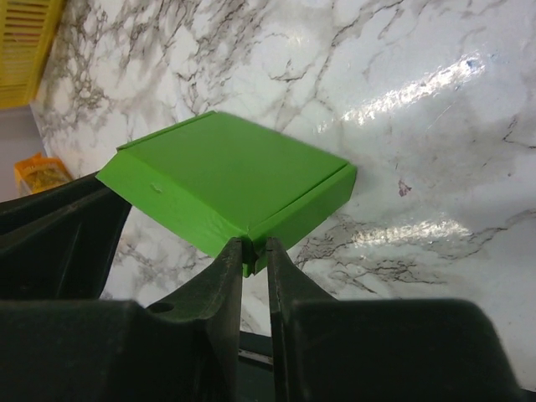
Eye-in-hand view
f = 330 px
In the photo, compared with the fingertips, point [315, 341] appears lower.
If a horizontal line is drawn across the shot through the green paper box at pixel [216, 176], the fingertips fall below it.
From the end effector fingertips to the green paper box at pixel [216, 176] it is 52 mm.
